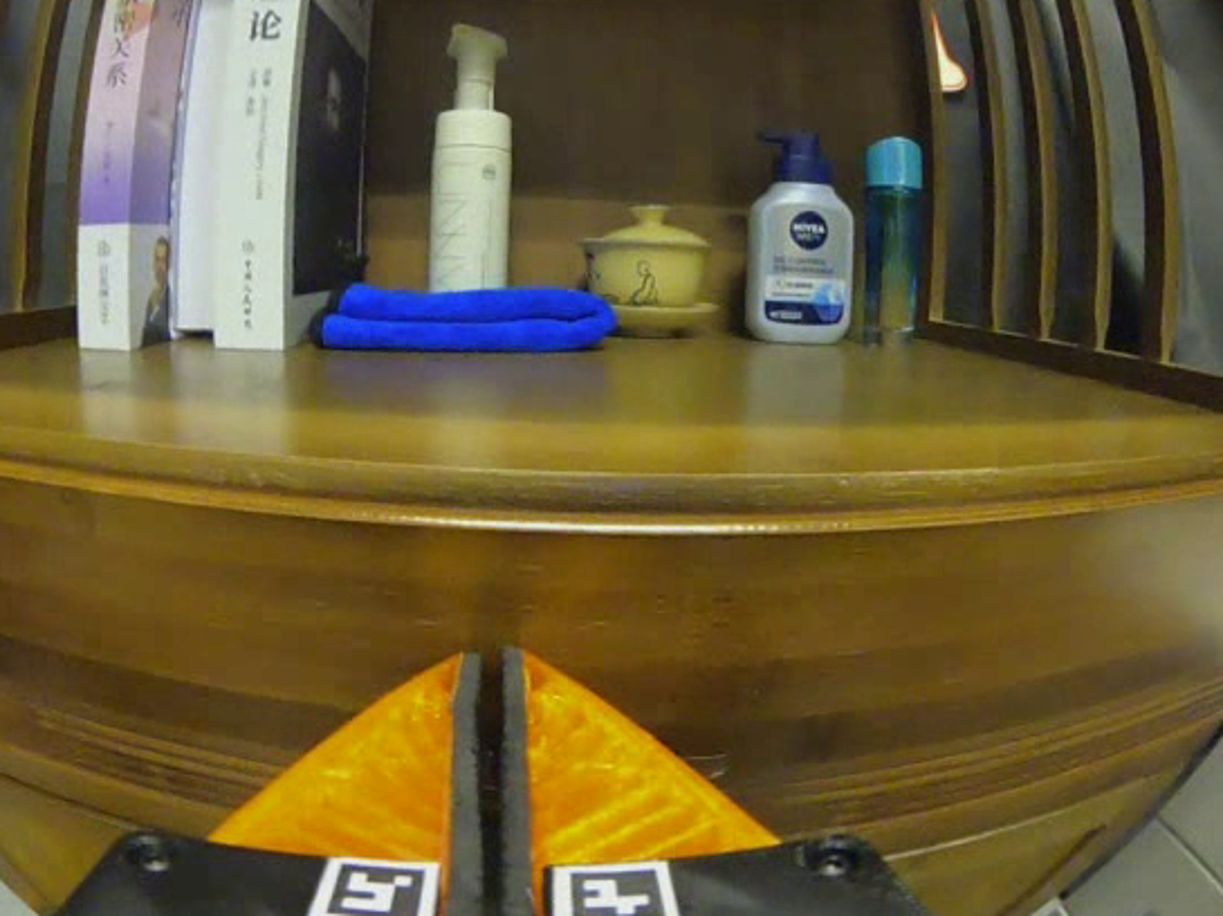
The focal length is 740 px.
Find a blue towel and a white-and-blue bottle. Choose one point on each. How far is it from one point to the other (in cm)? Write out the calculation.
Blue towel: pixel (371, 301), depth ≈ 33.1 cm
White-and-blue bottle: pixel (799, 223), depth ≈ 38.5 cm
Offset in the image plane ≈ 23.4 cm
Depth offset = 38.5 − 33.1 = 5.4 cm
Distance = √(offset in the image plane² + depth offset²) = √(23.4² + 5.4²) = 24.0 cm
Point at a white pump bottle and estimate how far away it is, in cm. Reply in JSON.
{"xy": [470, 126], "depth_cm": 37.3}
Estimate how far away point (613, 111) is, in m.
0.468
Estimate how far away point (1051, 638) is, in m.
0.138
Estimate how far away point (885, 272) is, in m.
0.392
